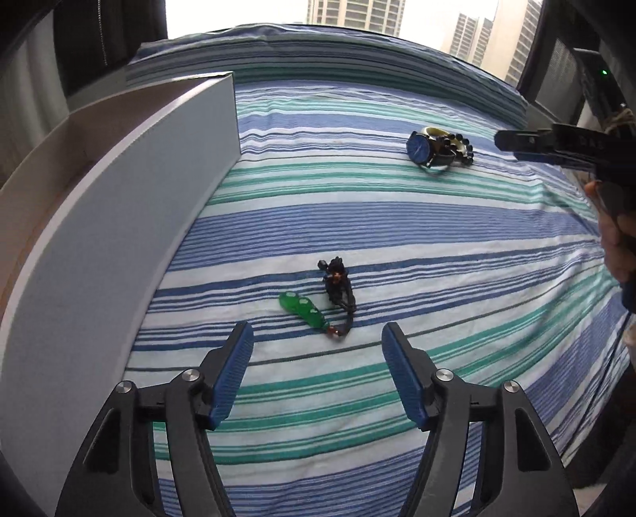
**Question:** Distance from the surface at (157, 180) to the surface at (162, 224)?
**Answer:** 3.3 cm

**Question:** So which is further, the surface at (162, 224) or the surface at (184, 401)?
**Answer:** the surface at (162, 224)

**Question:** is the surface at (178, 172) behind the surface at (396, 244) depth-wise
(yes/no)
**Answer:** no

